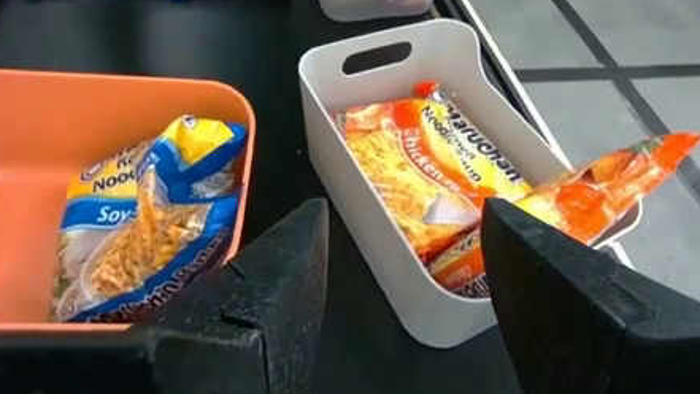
<question>left or right to line up w/ the white bin located at column 443, row 318?
(A) left
(B) right</question>
<answer>B</answer>
<question>Within 1.4 in, is the end effector aimed at the orange ramen packet located at column 432, row 164?
(A) Yes
(B) No</question>
<answer>B</answer>
<question>Determine the axial distance between the fingertips and the orange ramen packet located at column 432, row 164.
(A) 8.6 in
(B) 3.6 in
(C) 5.6 in
(D) 2.4 in</question>
<answer>A</answer>
<question>How far forward until the jaws are level with the white bin located at column 443, row 318?
(A) 4.4 in
(B) 2.1 in
(C) 3.0 in</question>
<answer>A</answer>
